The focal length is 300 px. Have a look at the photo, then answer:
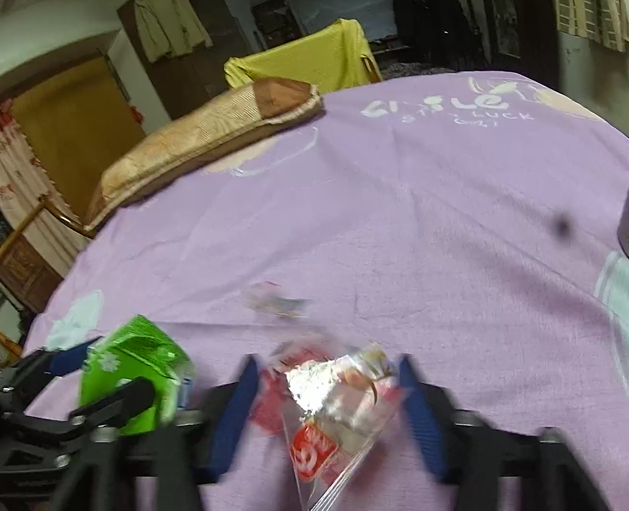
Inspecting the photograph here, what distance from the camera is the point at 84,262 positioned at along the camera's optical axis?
0.450 metres

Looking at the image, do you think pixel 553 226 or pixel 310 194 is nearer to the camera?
pixel 553 226

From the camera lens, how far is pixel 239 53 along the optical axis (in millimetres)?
2531

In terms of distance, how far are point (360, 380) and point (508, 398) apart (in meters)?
0.070

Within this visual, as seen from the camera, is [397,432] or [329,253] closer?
[397,432]

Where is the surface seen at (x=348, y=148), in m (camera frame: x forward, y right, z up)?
(0.347, 0.040, 0.131)

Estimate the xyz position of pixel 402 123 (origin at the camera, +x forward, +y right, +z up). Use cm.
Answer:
(36.1, 11.5, 18.0)

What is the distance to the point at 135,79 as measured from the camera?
1850 mm

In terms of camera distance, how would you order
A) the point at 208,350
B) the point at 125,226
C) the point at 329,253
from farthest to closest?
the point at 125,226
the point at 329,253
the point at 208,350

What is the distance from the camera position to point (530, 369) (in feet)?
0.338

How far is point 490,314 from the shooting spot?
0.132 m

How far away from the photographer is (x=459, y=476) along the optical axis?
5.3cm

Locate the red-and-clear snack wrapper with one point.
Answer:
(333,415)

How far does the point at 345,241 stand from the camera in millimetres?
216

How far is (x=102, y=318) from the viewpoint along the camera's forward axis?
276 mm

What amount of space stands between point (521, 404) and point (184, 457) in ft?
0.423

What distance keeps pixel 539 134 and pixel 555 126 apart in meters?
0.047

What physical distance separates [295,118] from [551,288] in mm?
493
